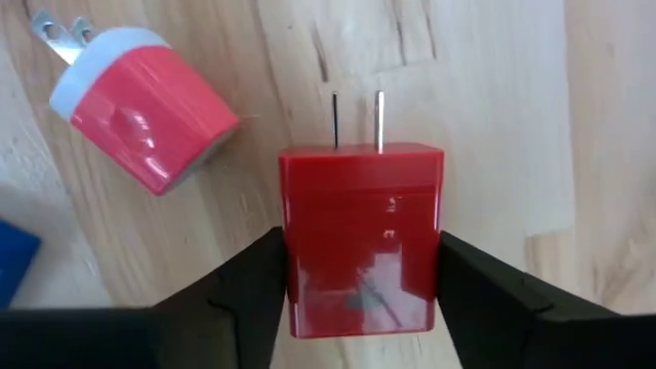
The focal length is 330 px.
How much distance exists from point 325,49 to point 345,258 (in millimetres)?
68

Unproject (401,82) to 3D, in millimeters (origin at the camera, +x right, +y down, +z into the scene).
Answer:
(25, -35, 113)

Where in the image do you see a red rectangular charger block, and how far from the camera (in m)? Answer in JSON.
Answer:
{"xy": [361, 231], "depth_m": 0.090}

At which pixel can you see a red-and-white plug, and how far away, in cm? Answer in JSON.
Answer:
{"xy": [138, 107], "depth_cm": 8.1}

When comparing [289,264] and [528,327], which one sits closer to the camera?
[528,327]

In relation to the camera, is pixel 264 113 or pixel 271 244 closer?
pixel 271 244

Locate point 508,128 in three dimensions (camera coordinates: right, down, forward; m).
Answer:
(0.065, -0.021, 0.119)

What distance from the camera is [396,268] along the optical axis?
0.09 metres

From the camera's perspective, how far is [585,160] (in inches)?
4.85

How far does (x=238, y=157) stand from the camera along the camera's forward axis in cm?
11.6

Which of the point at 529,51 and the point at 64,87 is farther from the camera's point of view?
the point at 529,51

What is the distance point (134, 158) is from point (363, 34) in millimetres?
78

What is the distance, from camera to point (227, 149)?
115 millimetres

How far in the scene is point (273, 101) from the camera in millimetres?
112

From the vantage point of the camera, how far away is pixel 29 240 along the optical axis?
0.362 ft

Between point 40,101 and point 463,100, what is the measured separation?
0.14m

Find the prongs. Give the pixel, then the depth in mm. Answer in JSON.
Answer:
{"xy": [379, 123], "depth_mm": 114}

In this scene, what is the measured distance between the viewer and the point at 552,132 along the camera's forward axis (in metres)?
0.12

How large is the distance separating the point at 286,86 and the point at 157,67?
4.1 centimetres

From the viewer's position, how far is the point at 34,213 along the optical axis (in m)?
0.12
